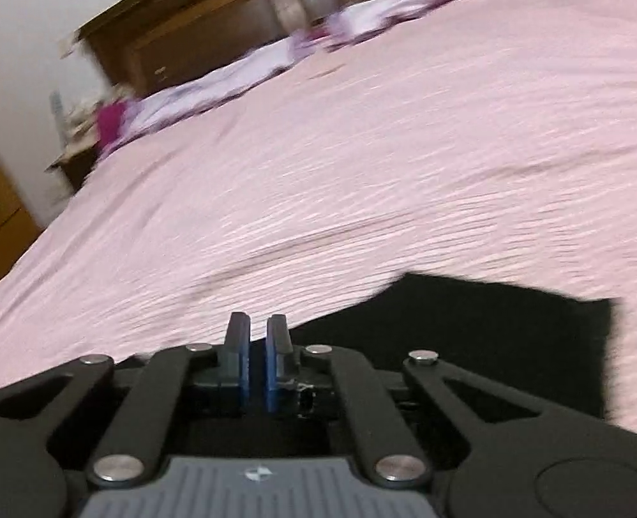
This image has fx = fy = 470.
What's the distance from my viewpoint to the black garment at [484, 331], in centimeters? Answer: 30.3 centimeters
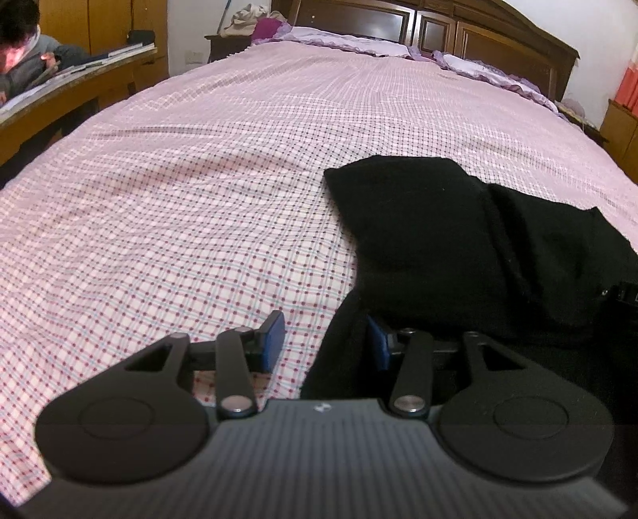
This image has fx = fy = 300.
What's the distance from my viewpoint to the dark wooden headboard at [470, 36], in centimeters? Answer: 137.4 centimeters
